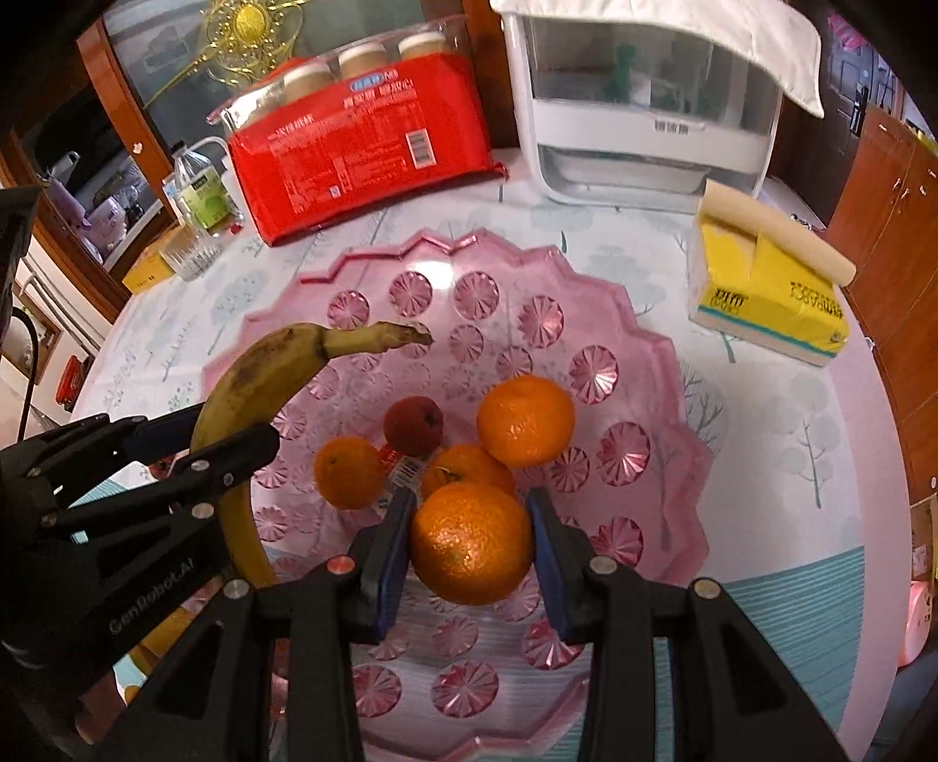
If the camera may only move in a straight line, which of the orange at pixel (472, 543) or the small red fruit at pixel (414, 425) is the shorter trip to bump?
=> the orange
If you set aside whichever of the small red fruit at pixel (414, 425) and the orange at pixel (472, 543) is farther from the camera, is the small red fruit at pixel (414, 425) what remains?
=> no
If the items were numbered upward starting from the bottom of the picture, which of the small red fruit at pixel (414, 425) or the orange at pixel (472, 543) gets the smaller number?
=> the orange
